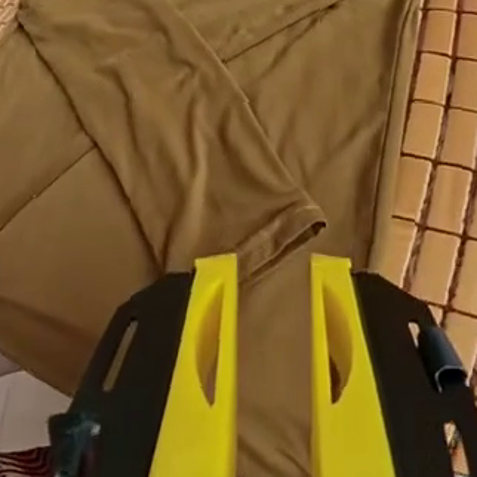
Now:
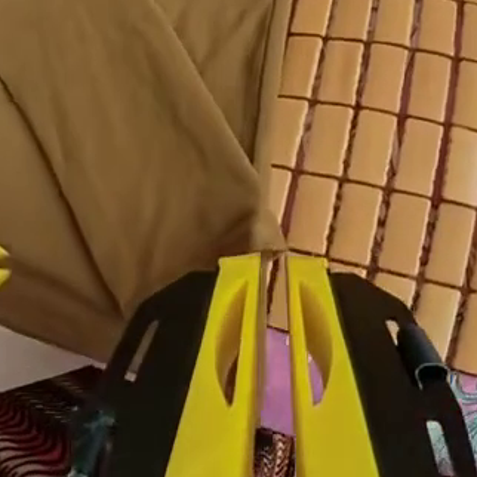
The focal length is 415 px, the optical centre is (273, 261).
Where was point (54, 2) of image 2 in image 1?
[152, 80]
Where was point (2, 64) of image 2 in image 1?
[95, 134]
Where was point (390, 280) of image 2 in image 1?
out of view
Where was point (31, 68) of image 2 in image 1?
[127, 147]
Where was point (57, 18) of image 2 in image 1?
[156, 98]
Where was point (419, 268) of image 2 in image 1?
out of view
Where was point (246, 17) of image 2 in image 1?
[358, 130]
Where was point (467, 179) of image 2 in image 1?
out of view
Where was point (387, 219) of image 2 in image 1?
out of view
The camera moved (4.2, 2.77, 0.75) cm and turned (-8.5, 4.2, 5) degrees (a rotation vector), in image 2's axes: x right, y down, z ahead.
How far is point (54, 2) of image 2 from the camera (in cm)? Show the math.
In image 1: (152, 80)
Lens distortion: too large to triangulate
Estimated depth: about 26.4 cm
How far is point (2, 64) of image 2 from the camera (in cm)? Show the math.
In image 1: (95, 134)
Lens distortion: too large to triangulate
Estimated depth: about 27.0 cm
